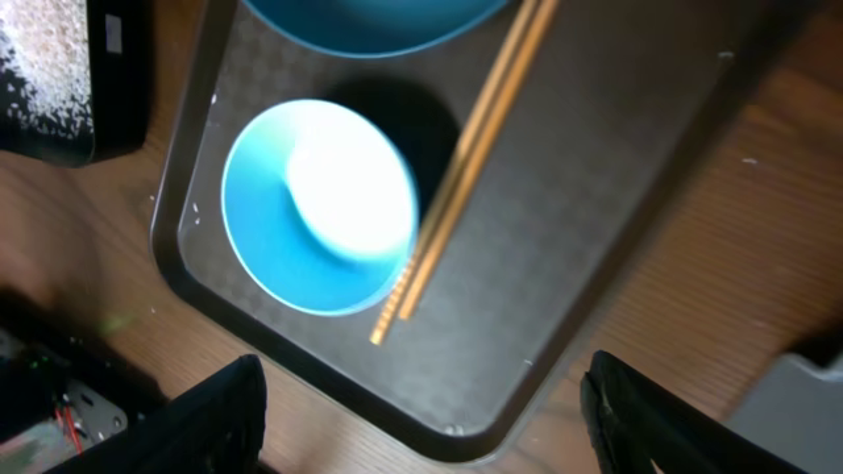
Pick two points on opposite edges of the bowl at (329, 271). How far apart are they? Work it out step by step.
True size ≈ 12.1 cm
Edges: (228, 156), (408, 257)
Apparent size = √((408 - 228)² + (257 - 156)²) = 206 px
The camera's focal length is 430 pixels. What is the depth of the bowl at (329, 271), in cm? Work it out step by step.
Distance from the camera = focal length × true size / apparent size = 430 × 12.1 / 206 = 25.3 cm
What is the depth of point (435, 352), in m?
0.285
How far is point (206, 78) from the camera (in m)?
0.284
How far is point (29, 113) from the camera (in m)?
0.345
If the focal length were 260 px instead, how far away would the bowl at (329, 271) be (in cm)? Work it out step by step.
Distance from the camera = focal length × true size / apparent size = 260 × 12.1 / 206 = 15.3 cm
